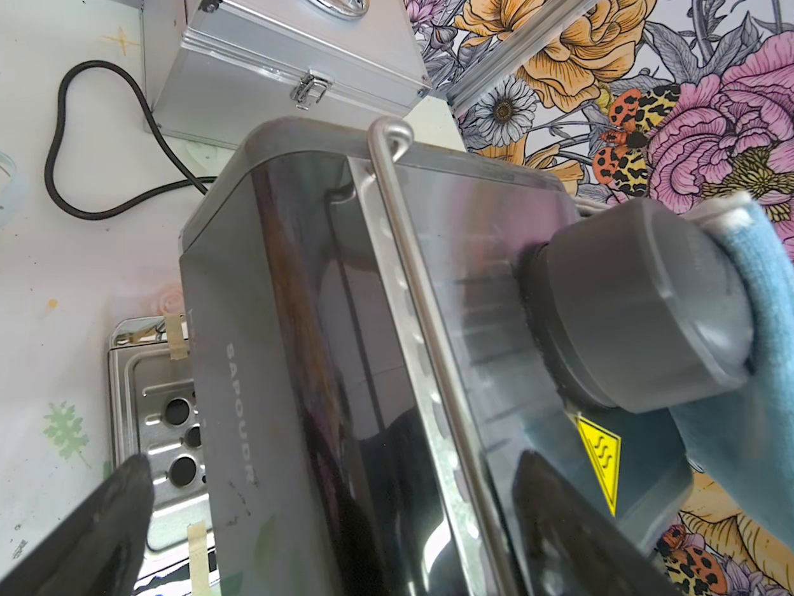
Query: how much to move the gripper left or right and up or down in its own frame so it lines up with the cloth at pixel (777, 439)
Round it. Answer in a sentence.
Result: Shift 15 centimeters to the right and 4 centimeters down.
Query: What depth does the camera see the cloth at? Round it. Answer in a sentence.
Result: I'd estimate 15 centimeters.
